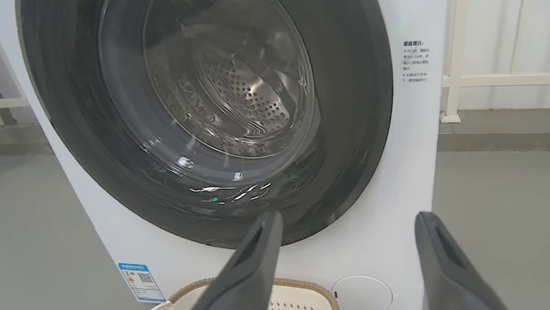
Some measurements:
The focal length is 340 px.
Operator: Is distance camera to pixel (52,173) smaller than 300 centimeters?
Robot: yes
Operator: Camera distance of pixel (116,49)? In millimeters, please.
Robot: 481
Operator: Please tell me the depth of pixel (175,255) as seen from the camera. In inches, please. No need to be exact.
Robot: 24
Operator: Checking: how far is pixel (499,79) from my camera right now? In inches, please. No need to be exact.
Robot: 41
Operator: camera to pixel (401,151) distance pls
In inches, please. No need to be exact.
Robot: 16
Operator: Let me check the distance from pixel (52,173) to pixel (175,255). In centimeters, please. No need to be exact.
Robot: 105
